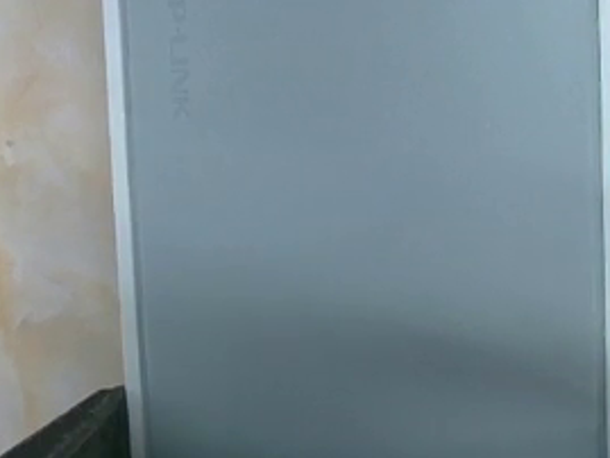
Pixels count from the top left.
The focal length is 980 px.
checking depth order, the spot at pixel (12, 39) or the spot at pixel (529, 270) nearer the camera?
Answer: spot at pixel (529, 270)
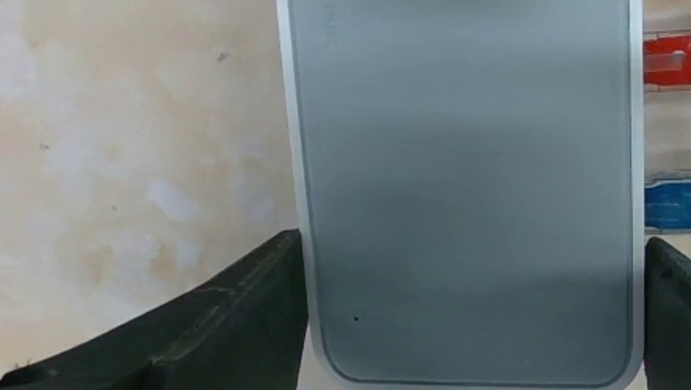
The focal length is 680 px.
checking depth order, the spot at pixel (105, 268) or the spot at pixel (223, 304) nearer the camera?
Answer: spot at pixel (223, 304)
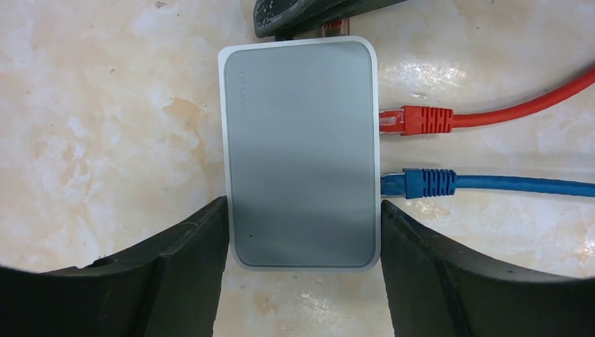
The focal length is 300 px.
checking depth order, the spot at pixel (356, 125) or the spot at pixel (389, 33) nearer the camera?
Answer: spot at pixel (356, 125)
